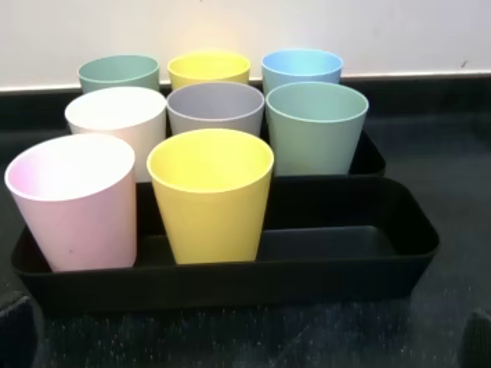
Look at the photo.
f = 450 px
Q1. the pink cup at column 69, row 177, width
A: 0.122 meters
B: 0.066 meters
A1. B

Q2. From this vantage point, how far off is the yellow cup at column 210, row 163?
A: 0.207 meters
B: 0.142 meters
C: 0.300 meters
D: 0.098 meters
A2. C

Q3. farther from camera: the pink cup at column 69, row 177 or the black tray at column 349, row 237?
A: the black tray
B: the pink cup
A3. A

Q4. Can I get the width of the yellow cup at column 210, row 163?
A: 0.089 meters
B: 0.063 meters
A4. B

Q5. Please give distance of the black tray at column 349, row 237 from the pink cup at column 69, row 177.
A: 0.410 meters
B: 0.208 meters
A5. B

